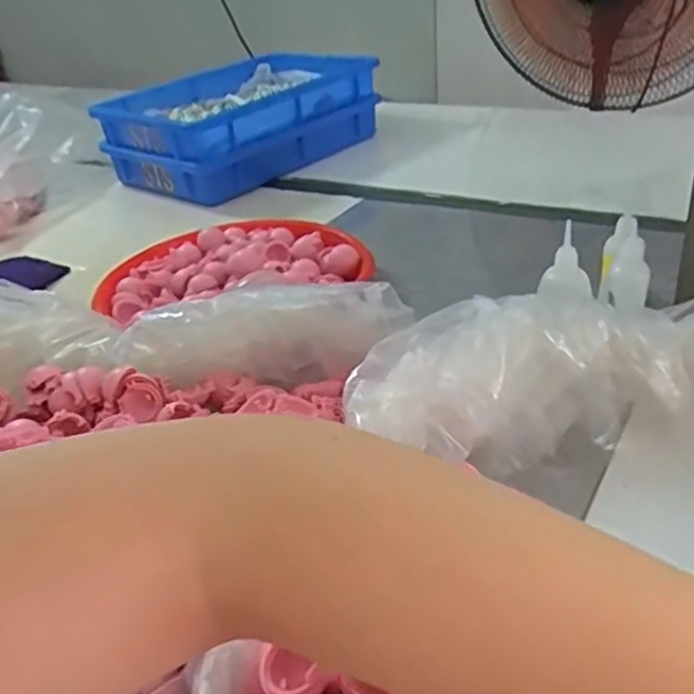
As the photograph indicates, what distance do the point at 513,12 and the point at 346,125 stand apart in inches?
16.97

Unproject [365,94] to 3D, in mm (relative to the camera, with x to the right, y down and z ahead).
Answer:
(28, -380, 1075)

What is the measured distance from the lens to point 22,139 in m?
0.908

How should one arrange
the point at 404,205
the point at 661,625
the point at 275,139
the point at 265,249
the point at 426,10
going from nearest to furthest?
the point at 661,625
the point at 265,249
the point at 404,205
the point at 275,139
the point at 426,10

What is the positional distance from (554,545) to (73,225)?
2.901 feet

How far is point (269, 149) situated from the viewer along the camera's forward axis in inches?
37.95

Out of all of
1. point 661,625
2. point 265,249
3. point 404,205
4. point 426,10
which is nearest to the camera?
point 661,625

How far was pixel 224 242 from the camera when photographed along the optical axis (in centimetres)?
74.1

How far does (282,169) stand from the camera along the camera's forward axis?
1.003m

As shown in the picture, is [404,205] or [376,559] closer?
[376,559]

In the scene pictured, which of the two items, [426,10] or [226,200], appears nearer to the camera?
[226,200]

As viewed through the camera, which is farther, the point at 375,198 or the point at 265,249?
the point at 375,198

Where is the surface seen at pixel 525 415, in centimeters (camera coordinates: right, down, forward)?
(10.8, 4.1, 43.3)

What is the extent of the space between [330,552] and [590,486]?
285 mm

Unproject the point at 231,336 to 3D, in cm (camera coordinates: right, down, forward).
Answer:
(-7.8, -0.7, 48.1)

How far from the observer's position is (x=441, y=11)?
2.244 metres

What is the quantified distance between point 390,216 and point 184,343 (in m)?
0.423

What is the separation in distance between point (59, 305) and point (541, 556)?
1.537 ft

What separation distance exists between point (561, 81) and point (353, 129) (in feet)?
1.655

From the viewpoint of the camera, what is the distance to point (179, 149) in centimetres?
91.6

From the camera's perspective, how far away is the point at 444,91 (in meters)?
2.350

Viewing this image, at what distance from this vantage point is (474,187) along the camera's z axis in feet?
3.575

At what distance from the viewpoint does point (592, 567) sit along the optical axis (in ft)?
0.641
